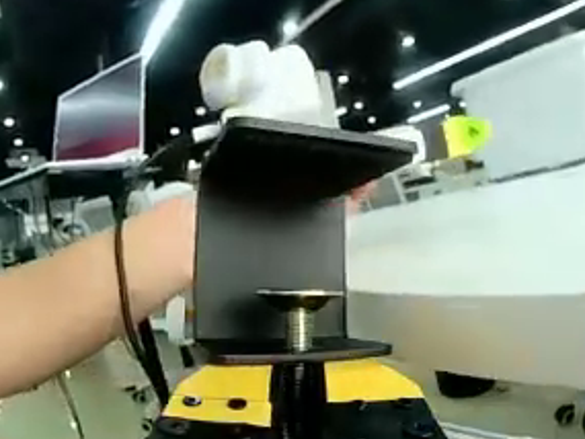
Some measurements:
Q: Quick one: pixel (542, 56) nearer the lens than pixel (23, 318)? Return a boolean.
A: false
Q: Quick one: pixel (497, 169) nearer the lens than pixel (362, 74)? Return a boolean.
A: true
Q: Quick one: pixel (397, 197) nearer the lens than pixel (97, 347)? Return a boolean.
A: false
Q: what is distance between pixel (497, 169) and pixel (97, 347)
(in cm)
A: About 101.3 cm, straight-line.
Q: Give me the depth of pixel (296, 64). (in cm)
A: It's 28.0 cm away.
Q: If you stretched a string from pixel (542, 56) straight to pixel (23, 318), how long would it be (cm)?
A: 101.5 cm
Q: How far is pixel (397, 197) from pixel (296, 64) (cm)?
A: Looks like 331.7 cm.
